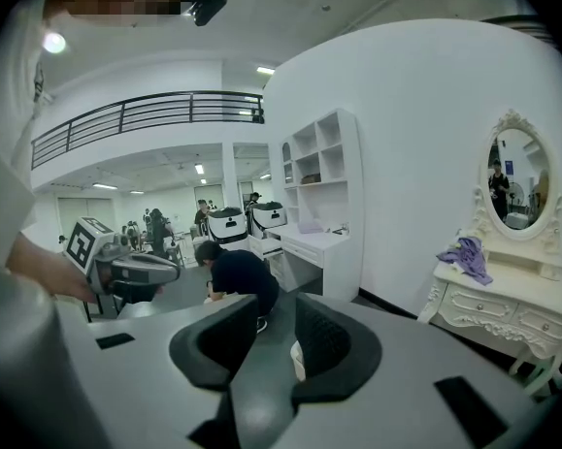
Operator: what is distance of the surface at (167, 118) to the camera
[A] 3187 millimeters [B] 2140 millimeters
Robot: [B]
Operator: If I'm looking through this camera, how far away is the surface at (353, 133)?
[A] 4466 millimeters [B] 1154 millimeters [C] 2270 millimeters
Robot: [B]
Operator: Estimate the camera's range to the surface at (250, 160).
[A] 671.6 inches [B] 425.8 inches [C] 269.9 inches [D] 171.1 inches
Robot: [D]
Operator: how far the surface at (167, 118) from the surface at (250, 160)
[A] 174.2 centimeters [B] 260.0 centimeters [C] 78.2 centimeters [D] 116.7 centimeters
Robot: [B]
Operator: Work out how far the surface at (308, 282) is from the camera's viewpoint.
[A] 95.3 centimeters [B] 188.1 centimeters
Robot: [B]
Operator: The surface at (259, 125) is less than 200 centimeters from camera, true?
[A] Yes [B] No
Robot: [B]
